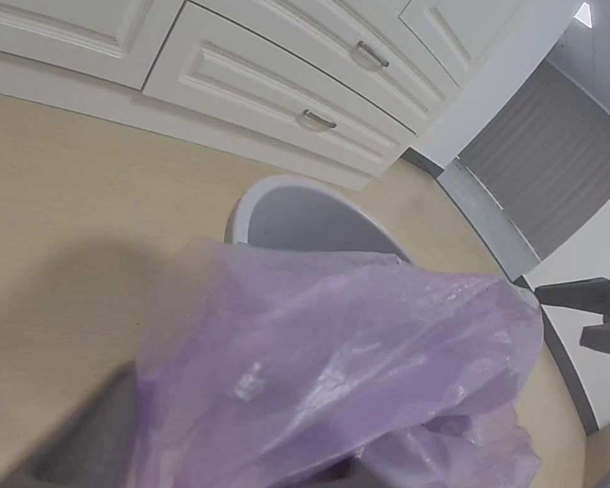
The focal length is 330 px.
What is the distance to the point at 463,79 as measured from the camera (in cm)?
86.5

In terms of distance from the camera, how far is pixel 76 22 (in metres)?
0.32

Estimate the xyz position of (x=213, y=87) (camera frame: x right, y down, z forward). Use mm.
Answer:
(-155, -286, 541)

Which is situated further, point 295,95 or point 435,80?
point 435,80

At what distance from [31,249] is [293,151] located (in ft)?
2.10

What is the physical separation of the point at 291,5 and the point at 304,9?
26 millimetres

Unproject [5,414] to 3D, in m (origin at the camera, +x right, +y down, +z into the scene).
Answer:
(-0.238, 0.163, 0.190)

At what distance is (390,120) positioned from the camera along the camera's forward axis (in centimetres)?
85.8

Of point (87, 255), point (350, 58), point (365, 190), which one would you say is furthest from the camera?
point (365, 190)

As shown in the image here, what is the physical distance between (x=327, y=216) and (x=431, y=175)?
2466mm

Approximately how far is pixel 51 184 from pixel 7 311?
196 mm

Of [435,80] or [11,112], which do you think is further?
[435,80]

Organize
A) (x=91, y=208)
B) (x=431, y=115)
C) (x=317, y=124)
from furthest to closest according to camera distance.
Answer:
(x=431, y=115) > (x=317, y=124) > (x=91, y=208)

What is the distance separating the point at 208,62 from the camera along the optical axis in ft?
1.62

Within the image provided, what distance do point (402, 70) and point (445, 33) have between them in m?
0.15

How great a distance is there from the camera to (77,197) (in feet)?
1.20

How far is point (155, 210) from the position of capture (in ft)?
1.50

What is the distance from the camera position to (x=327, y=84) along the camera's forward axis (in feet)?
2.16

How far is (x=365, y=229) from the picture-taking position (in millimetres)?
315

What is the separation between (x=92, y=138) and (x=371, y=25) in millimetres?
571

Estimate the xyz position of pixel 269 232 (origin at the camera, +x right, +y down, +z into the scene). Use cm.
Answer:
(-3.0, -1.0, 28.8)

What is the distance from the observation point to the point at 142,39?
0.40m

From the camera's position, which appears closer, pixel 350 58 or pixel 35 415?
pixel 35 415
